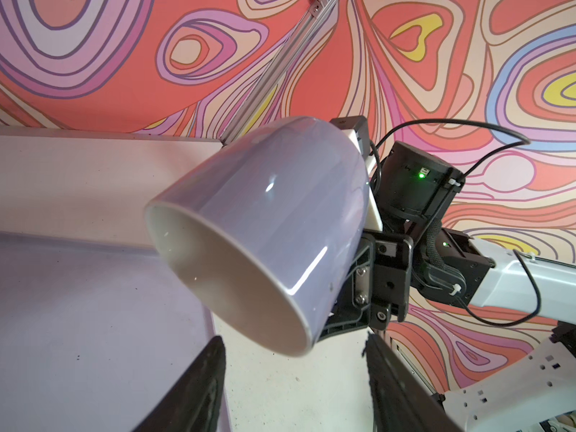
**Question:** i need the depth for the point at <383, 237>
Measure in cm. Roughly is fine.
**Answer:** 19 centimetres.

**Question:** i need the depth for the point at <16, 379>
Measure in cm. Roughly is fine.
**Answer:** 21 centimetres.

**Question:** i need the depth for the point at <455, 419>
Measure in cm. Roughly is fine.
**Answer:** 36 centimetres.

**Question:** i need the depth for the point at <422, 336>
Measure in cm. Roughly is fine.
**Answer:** 69 centimetres.

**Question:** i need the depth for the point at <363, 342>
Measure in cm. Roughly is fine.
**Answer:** 61 centimetres.

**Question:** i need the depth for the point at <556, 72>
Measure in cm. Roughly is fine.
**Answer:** 47 centimetres.

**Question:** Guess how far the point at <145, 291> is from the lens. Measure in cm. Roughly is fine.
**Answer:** 33 centimetres.

